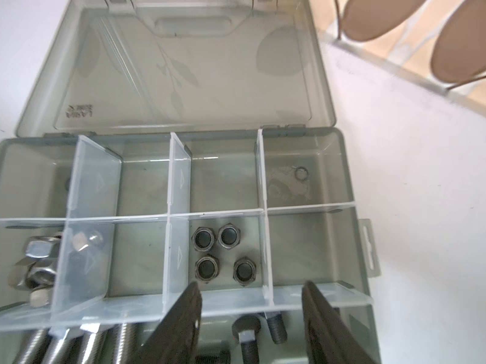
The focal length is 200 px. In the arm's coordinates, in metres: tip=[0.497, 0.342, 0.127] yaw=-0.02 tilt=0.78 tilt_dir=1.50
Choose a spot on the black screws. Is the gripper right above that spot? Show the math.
Black screws: pixel (248, 337)
Where the gripper would land: (245, 272)
Error right in the picture ≈ 0.002 m
Error up in the picture ≈ -0.045 m
Picture right, in the arm's axes = (cos(yaw), sin(yaw)) = (cos(-0.02), sin(-0.02)) = (1.000, -0.020)
Picture up, in the arm's axes = (-sin(yaw), cos(yaw)) = (0.020, 1.000)
Move = error right × picture right + error up × picture up = 0.002 × (1.000, -0.020) + (-0.045) × (0.020, 1.000) = (0.001, -0.045) m
Target = tip + move = (0.497, 0.342) + (0.001, -0.045) = (0.498, 0.297) m
Length of the move = √(0.001² + (-0.045)²) = 0.045 m
Lined up (within 0.02 m)? 0.045 ≥ 0.02, so no
